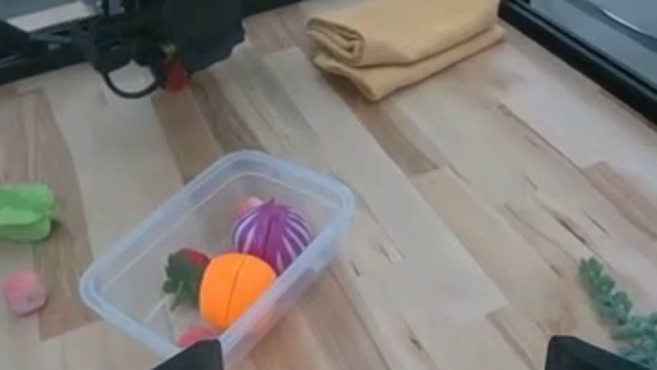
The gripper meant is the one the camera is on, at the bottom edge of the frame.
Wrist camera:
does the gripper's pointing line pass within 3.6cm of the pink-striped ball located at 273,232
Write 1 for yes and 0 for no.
0

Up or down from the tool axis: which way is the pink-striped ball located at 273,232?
You'd move down.

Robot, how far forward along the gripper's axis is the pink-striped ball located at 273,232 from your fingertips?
29.7cm from the fingertips.

